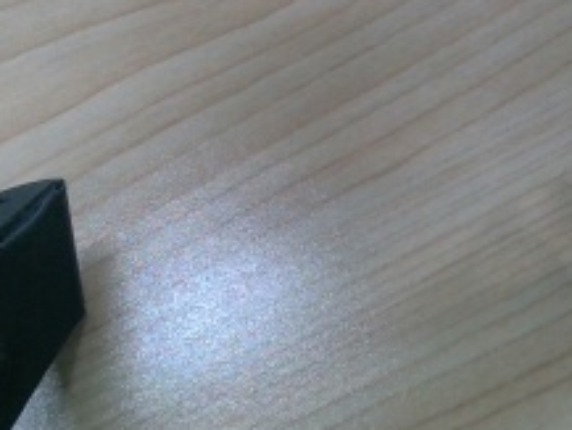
[INFO] the spot at (510, 418) observed depth: 9.4 cm
[INFO] the spot at (278, 230) depth: 10.7 cm
[INFO] sensor-to-spot at (117, 64) distance: 12.3 cm
[INFO] estimated depth of the spot at (283, 302): 10.2 cm
[INFO] depth to the spot at (528, 410): 9.4 cm
[INFO] the spot at (117, 64) distance from the spot at (278, 230): 5.1 cm
[INFO] the spot at (214, 286) camera depth: 10.3 cm
[INFO] distance from camera to the spot at (528, 217): 10.8 cm
